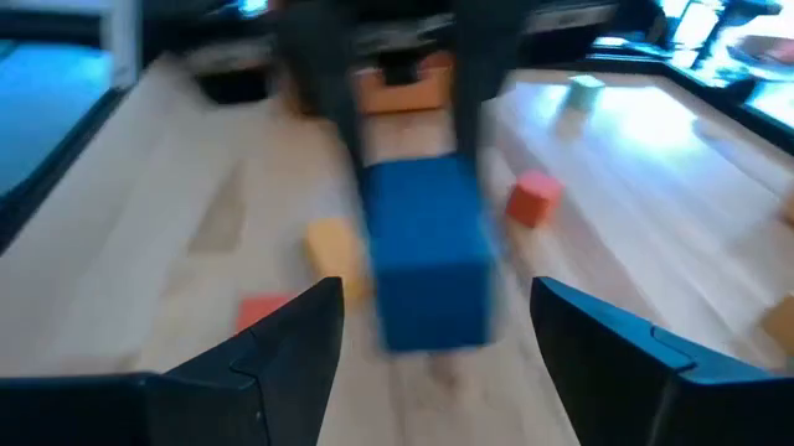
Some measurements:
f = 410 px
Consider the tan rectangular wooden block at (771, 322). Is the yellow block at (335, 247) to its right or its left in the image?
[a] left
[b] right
a
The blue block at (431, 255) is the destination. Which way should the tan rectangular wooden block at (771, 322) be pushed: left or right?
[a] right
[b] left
b
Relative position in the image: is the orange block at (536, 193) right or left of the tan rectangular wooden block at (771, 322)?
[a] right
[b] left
b
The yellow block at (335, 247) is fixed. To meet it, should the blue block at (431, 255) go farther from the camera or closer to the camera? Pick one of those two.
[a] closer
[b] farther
b
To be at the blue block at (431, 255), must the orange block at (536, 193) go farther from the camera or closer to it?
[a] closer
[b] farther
a
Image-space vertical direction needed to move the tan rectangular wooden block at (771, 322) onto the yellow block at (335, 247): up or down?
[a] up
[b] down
a
